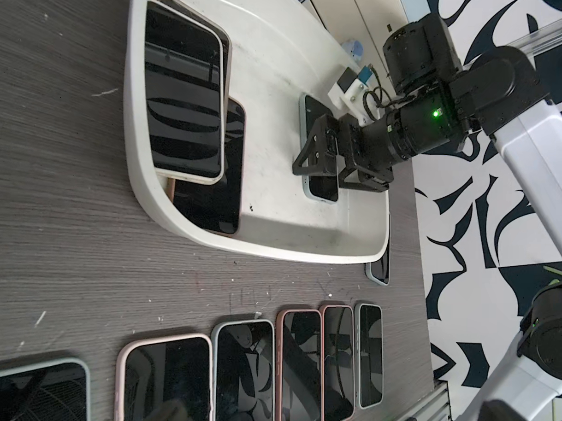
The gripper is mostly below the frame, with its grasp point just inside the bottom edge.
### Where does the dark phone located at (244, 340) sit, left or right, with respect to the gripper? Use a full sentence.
Relative to my fingers, the dark phone located at (244, 340) is on my left.

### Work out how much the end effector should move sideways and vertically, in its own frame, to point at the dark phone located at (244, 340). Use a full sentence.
To center the dark phone located at (244, 340) on the tool axis, the gripper moves 8.6 centimetres left and 14.2 centimetres down.

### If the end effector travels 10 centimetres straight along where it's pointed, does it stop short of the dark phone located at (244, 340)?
Yes

